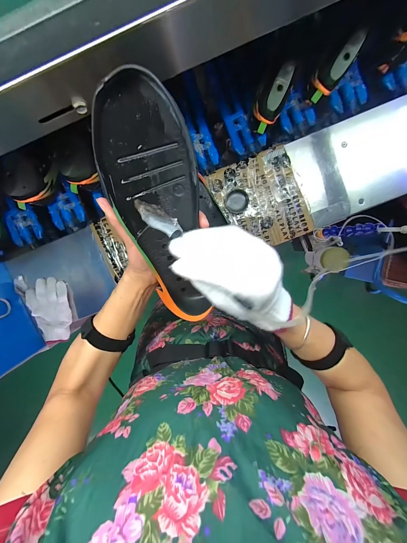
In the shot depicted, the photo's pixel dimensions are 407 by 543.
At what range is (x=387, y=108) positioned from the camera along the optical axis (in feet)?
3.441

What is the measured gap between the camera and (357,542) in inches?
5.42

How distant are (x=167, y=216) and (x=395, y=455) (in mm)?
350

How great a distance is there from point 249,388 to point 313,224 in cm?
50.6

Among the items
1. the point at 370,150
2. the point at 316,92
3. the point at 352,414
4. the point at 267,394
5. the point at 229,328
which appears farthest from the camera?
the point at 370,150

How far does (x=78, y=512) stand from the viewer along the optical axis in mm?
151

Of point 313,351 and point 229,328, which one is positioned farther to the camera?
point 229,328

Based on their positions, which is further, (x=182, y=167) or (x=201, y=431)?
(x=182, y=167)

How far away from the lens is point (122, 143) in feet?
0.684

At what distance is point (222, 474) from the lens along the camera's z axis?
153mm

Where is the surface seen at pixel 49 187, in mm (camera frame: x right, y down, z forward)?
(-407, -221, 573)

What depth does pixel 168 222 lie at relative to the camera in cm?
24.8

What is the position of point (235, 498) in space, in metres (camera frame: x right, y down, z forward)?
(0.021, 0.150, 0.143)

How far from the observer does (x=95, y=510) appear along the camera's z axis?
149 millimetres

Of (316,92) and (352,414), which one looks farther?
(316,92)

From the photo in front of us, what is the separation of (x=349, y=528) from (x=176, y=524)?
0.113 meters

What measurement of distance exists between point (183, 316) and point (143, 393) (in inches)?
3.90

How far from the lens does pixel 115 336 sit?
31.8cm

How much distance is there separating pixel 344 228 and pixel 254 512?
1.798ft

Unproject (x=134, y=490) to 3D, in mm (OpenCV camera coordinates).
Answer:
(-48, 152, 150)

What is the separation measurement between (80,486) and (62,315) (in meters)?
0.545

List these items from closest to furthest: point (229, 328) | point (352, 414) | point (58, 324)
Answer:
point (352, 414) < point (229, 328) < point (58, 324)

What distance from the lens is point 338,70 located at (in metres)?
0.467
